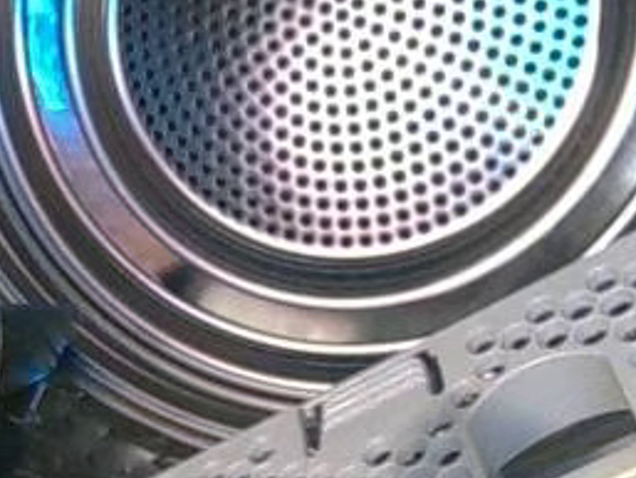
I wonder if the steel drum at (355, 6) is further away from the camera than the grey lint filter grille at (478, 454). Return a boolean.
true
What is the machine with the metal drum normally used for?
Doing laundry
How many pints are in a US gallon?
8 pints
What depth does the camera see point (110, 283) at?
That's 69.9 centimetres.
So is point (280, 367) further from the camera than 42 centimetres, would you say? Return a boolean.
true
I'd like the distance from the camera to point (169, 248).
Around 70.4 centimetres.
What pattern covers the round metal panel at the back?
Rings of small dark holes
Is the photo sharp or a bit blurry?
A bit blurry
